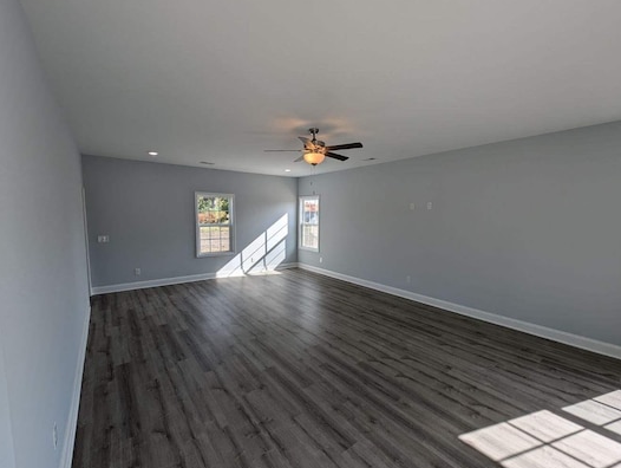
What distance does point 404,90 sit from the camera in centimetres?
256

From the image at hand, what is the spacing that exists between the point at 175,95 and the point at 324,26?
62.6 inches

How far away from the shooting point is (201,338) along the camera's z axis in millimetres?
3719

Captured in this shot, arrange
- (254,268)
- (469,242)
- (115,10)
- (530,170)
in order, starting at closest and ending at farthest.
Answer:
(115,10) < (530,170) < (469,242) < (254,268)

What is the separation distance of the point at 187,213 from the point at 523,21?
6.33 m

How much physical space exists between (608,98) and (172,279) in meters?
7.23

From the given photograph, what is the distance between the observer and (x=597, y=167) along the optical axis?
3.43m

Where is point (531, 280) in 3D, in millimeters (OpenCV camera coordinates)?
(2988, 637, 3970)

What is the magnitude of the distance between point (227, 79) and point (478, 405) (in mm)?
3401

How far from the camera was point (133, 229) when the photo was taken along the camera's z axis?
5.94 metres

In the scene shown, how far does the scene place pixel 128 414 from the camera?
230 cm

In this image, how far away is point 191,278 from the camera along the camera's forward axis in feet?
22.0

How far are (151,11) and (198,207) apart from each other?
543cm

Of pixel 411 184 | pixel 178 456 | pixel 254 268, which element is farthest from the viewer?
pixel 254 268

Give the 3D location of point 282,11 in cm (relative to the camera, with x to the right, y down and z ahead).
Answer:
(-15, -120, 162)

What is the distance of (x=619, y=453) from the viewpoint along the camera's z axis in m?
1.99

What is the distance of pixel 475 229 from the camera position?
181 inches

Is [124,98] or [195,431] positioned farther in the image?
[124,98]

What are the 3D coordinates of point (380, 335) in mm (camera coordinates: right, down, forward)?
(933, 1355, 3893)

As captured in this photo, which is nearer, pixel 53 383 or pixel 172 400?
pixel 53 383

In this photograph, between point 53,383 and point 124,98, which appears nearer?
point 53,383

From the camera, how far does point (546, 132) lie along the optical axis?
12.5 feet

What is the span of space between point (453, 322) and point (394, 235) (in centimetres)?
201
